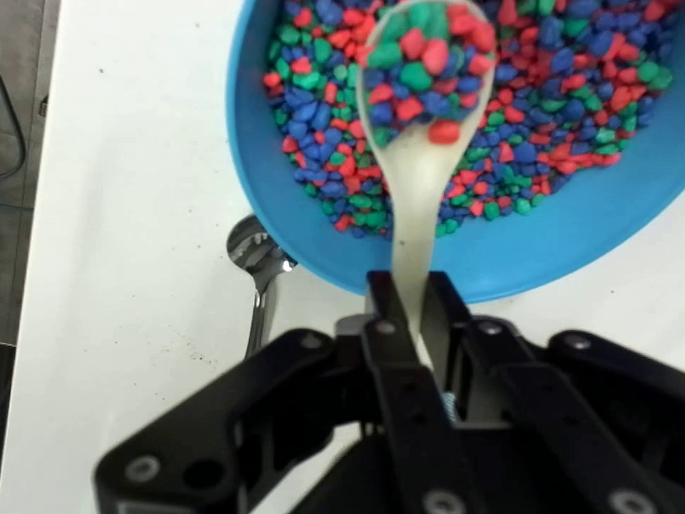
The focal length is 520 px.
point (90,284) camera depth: 293 mm
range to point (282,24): 172 mm
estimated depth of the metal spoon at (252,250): 275 mm
